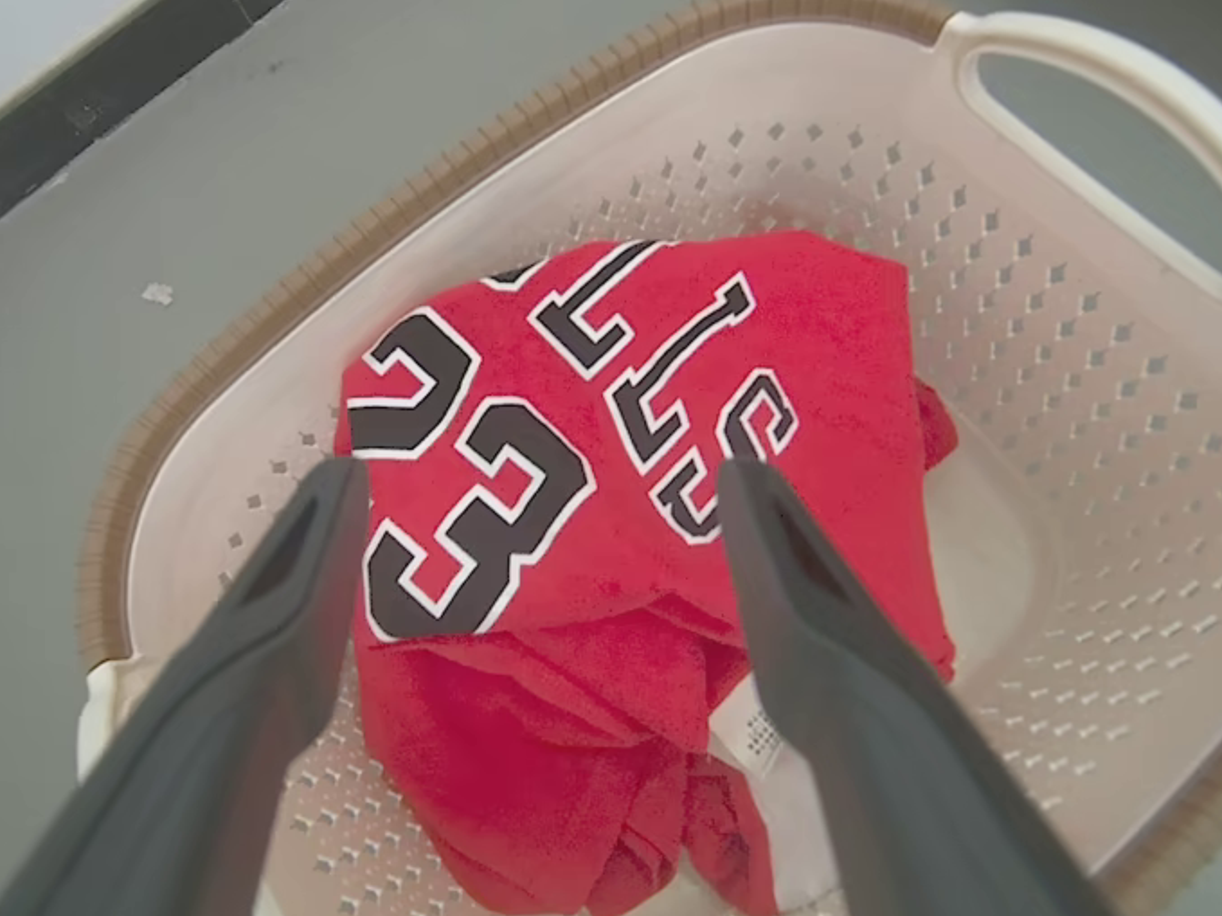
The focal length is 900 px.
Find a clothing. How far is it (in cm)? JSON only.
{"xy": [558, 396], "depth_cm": 24.9}
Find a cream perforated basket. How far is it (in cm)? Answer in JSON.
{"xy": [1176, 490], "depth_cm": 24.5}
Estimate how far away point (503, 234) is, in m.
0.275
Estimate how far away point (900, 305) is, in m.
0.285
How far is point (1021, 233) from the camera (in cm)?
25.8
